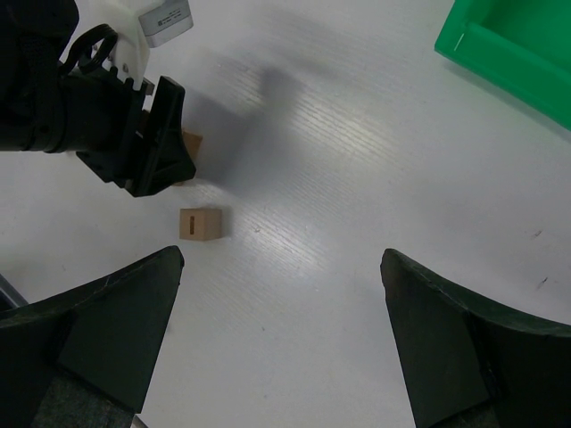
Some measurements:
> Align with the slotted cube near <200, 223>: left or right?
Looks like left.
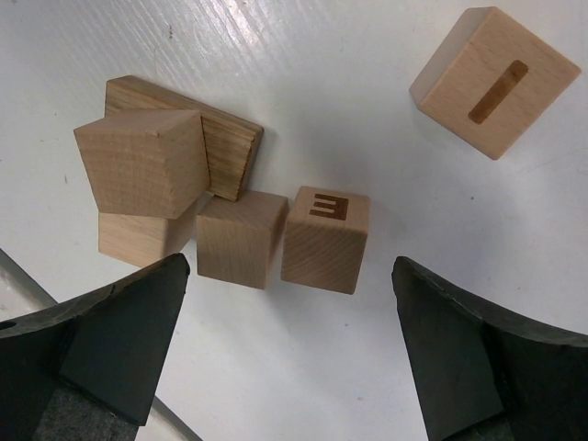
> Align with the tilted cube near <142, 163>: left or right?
Looks like left.
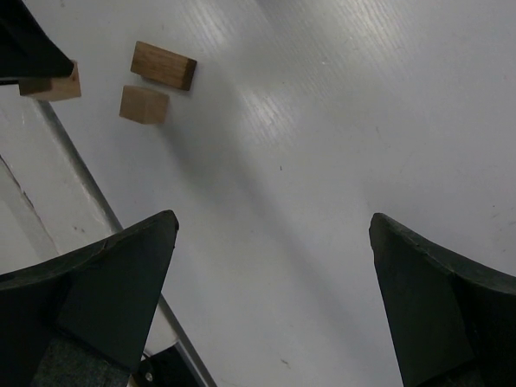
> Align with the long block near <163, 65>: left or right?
Looks like left.
